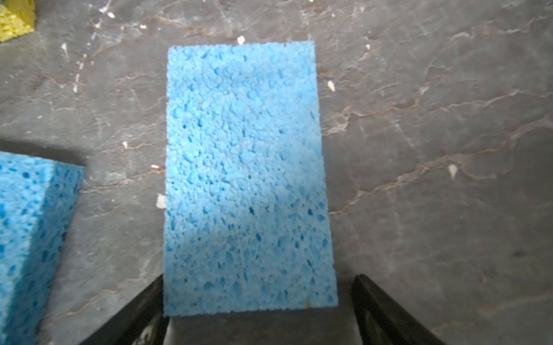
Aiming the tool tip at the blue sponge at pixel (248,247) without moving forward requires 1cm to the left and 3cm up.
